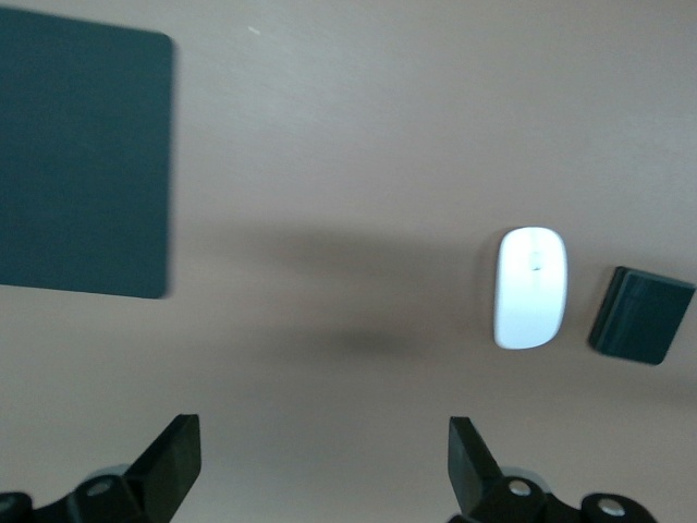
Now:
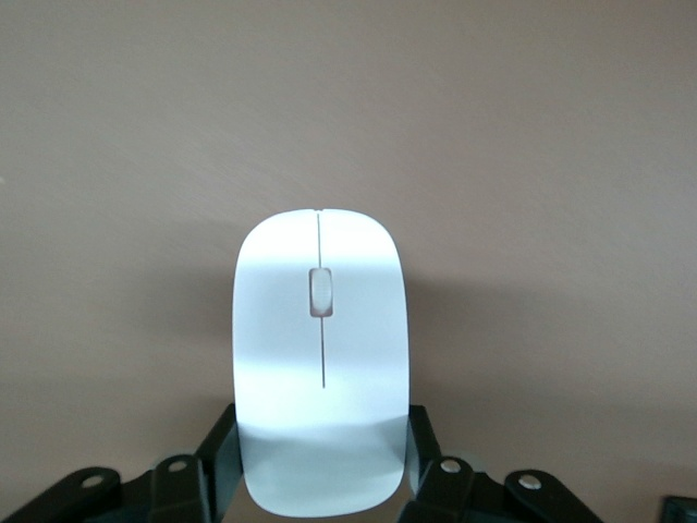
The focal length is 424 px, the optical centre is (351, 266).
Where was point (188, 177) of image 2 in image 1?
[371, 36]
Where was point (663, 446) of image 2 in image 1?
[623, 226]
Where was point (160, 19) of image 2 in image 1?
out of view
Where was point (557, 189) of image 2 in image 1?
[583, 59]
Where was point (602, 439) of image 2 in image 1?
[588, 219]
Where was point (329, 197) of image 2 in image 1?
[449, 55]
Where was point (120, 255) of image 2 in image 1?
[329, 82]
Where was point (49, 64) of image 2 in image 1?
out of view
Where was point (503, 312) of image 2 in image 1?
[541, 134]
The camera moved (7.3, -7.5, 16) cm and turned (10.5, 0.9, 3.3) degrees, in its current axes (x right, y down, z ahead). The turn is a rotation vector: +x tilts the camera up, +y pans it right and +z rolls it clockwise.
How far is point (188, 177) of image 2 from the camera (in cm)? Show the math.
Same point in image 1: (371, 36)
Lens distortion: small
Corrected for the turn = (371, 36) rotated by (-10.5, -0.9, -3.3) degrees = (353, 128)
Disparity in x = 353 - 188 = 165 px
Pixels from centre = 353 - 351 = 2 px
Depth = (focal length * move right - pixels from centre * move ahead) / disparity = (424 * 7.3 - 2 * 16) / 165 = (3095.2 - 32) / 165 = 3063.2 / 165 = 18.6 cm
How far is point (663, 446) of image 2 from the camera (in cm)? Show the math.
Same point in image 1: (623, 226)
Lens distortion: small
Corrected for the turn = (623, 226) rotated by (-10.5, -0.9, -3.3) degrees = (612, 289)
Disparity in y = 289 - 446 = -157 px
Pixels from centre = 289 - 266 = 23 px
Depth = (focal length * move down - pixels from centre * move ahead) / disparity = (424 * (-7.5) - 23 * 16) / (-157) = (-3180 - 368) / (-157) = -3548 / (-157) = 22.6 cm
